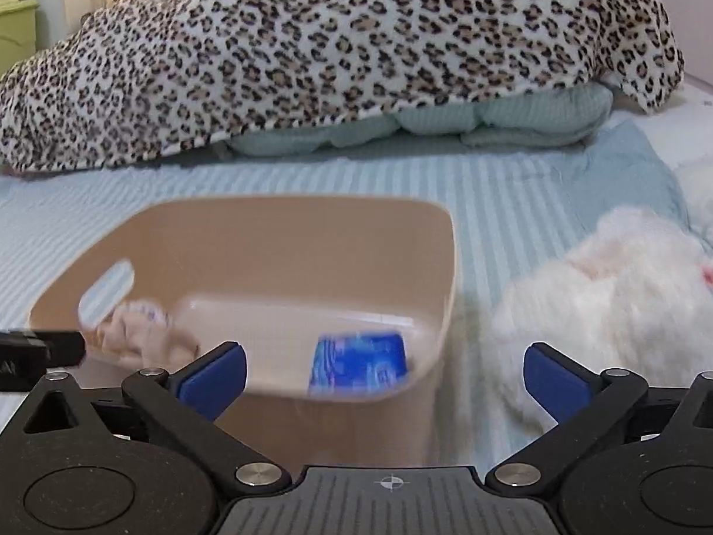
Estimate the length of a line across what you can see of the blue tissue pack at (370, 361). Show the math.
Physical size ≈ 6.7 cm
Edges: (313, 361), (406, 361)
Size in pixels = 406 − 313 = 93 px
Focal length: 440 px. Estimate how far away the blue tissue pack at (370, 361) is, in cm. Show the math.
Distance = focal length × physical size / size in pixels = 440 × 6.7 / 93 = 31.7 cm
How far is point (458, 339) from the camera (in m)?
0.359
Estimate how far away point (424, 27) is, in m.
0.600
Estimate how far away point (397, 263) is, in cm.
36.5
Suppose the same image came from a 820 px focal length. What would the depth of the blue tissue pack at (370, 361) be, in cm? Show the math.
Distance = focal length × physical size / size in pixels = 820 × 6.7 / 93 = 59.1 cm
